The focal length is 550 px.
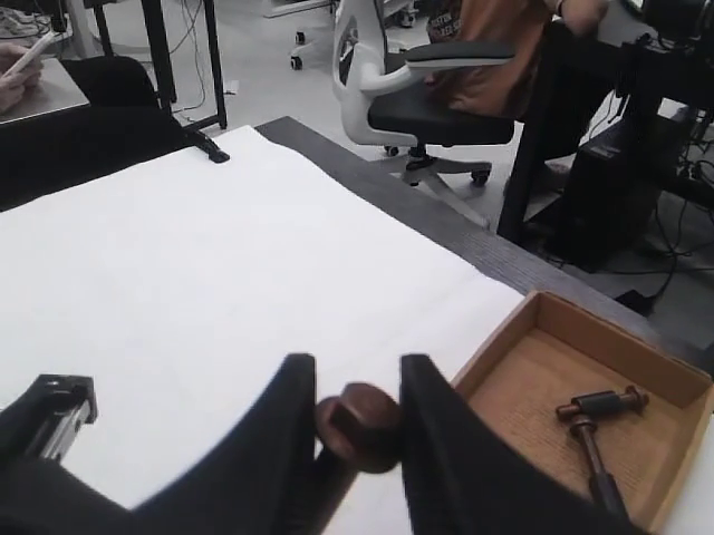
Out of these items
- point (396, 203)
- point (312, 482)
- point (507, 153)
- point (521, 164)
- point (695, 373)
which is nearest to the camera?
point (312, 482)

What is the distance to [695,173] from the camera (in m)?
2.106

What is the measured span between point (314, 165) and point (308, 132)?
9.7cm

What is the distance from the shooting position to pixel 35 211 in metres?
0.613

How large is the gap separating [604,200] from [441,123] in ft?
1.677

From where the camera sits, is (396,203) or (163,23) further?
(163,23)

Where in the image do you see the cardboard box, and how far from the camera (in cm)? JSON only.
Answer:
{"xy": [625, 351], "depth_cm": 46.3}

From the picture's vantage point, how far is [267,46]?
10.172 feet

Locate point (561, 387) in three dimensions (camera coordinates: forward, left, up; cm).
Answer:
(46.0, -17.1, -12.1)

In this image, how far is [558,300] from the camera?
0.488 m

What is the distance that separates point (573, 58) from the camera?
1.231 m

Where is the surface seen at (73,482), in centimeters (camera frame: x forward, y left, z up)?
(15.1, 7.8, -6.5)

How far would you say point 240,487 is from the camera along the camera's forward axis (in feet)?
0.228

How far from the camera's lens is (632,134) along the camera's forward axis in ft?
5.342

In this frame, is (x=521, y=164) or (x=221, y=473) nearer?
(x=221, y=473)

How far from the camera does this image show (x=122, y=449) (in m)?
0.399

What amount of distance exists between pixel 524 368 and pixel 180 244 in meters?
0.365

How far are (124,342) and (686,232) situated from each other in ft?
6.295
